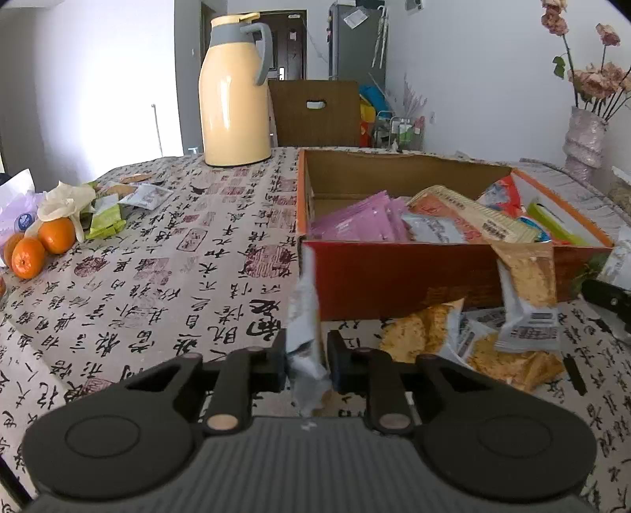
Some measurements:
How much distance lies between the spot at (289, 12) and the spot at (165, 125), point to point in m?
2.90 m
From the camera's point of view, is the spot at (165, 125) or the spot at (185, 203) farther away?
the spot at (165, 125)
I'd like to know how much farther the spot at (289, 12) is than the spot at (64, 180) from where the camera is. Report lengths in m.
0.86 m
